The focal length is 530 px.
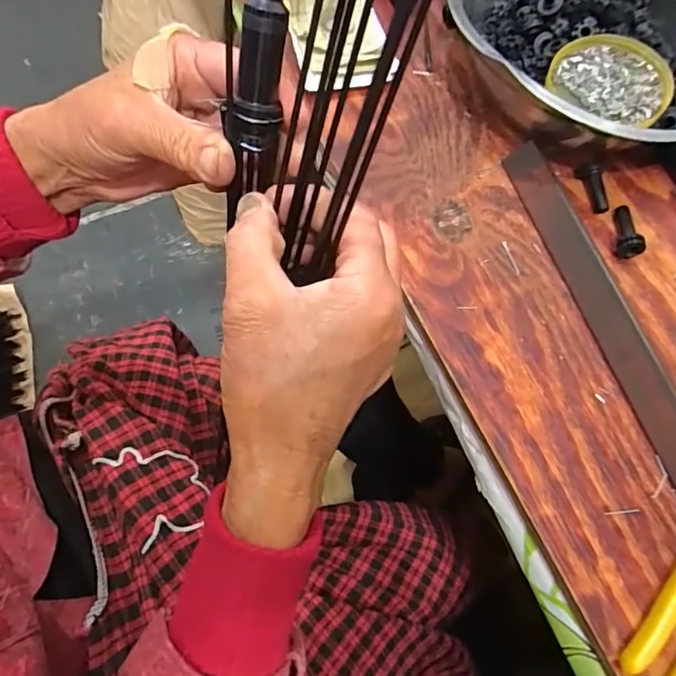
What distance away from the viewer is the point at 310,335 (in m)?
0.204

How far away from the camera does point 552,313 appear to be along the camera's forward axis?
14.28 inches

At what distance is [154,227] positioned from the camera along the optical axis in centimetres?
126.1

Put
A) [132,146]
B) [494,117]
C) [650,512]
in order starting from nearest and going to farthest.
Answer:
[132,146] → [650,512] → [494,117]

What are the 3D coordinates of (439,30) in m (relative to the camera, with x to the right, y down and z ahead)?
(0.087, -0.265, 0.457)

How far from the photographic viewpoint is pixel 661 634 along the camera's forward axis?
0.288 metres

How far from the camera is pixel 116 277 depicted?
3.952 feet

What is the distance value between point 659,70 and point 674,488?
0.297 metres

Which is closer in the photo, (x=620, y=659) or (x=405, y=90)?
(x=620, y=659)

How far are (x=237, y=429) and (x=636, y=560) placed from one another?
257 millimetres

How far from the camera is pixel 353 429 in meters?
0.935

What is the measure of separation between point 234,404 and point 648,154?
15.07 inches

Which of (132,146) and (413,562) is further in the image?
(413,562)

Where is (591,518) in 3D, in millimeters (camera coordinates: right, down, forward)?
(151, 108, 318)

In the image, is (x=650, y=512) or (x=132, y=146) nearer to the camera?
(x=132, y=146)

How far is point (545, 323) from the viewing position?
0.360 metres

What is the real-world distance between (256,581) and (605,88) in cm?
40.4

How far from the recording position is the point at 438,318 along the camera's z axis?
359 millimetres

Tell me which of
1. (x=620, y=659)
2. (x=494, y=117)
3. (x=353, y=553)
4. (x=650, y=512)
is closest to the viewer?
(x=620, y=659)

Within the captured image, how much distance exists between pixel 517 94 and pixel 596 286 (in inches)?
5.98

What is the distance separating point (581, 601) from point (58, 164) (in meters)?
0.372

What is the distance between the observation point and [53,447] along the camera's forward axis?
421mm

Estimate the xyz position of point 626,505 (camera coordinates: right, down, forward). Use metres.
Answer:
(0.174, 0.101, 0.321)
